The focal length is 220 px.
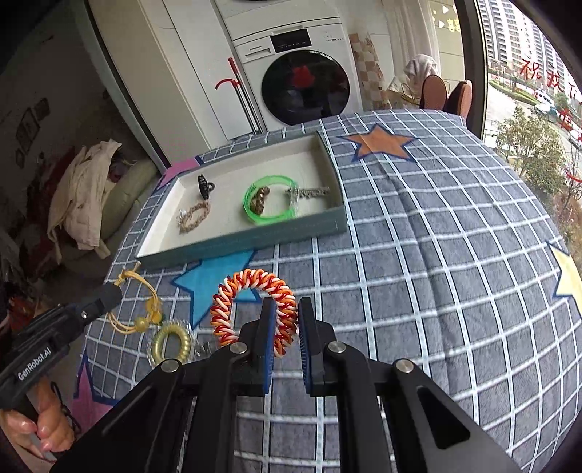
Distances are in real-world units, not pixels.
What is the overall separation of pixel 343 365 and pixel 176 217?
1.218ft

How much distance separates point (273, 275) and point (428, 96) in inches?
35.16

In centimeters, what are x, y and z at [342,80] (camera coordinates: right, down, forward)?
(31.9, -92.4, 95.2)

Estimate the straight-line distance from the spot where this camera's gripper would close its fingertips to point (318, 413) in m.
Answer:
0.093

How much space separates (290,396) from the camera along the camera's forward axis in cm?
15.0

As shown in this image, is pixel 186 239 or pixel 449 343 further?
pixel 186 239

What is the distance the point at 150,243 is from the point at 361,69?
53.55 inches

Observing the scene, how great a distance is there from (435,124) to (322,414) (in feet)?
1.730

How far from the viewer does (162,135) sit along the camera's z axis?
3.021 ft

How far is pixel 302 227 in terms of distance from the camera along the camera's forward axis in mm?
230

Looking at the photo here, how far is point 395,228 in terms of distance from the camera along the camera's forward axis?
219 mm

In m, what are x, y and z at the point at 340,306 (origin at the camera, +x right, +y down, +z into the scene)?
(0.048, 0.051, 0.188)

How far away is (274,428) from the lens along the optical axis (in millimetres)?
135

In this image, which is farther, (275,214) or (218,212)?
(218,212)

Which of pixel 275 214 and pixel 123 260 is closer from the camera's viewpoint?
pixel 275 214

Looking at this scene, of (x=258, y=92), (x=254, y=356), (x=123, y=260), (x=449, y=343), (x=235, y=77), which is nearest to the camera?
(x=254, y=356)

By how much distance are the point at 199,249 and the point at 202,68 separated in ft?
4.101

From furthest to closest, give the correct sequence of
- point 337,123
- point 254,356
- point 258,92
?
point 258,92 → point 337,123 → point 254,356

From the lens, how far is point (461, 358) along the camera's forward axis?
0.399 feet

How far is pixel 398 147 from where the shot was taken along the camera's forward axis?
313 millimetres

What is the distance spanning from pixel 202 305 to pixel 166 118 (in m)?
1.053

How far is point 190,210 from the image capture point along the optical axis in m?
0.342

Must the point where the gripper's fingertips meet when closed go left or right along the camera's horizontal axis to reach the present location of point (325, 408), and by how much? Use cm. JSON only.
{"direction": "right", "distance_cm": 3.0}

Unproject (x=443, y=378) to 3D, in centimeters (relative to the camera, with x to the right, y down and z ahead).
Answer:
(12.4, 10.1, 11.9)

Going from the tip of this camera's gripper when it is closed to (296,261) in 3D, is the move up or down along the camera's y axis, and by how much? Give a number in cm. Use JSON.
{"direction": "up", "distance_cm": 2.3}

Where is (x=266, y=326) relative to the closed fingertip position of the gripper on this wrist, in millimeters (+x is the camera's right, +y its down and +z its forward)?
(-9, -3, -37)

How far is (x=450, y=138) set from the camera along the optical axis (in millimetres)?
299
